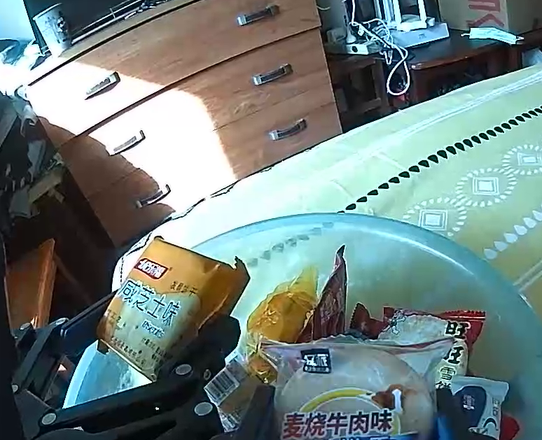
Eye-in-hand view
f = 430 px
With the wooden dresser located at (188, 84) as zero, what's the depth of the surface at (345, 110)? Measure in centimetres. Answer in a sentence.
The surface at (345, 110) is farther by 31.3 centimeters.

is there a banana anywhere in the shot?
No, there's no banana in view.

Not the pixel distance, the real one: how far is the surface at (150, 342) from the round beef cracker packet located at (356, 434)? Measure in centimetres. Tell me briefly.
Around 13.2 centimeters.

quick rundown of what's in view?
A black gripper holding an orange snack pack, a clear bowl of wrapped snacks on a patterned tablecloth, a wooden dresser, and some white cables in the background.

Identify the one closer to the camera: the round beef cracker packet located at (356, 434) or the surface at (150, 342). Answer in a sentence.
It's the round beef cracker packet located at (356, 434).

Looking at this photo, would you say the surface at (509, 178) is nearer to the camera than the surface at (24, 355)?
nope

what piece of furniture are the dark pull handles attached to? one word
Dresser

